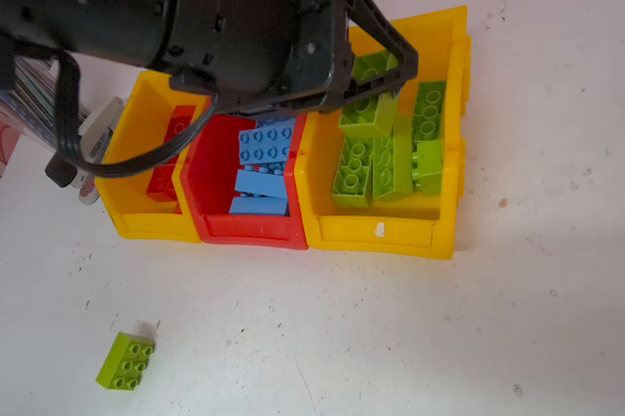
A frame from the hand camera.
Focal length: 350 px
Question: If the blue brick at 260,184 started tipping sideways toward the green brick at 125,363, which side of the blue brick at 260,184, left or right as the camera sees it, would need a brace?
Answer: left

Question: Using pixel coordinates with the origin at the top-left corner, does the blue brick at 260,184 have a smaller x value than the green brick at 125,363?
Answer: no

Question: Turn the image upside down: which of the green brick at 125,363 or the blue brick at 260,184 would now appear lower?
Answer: the blue brick

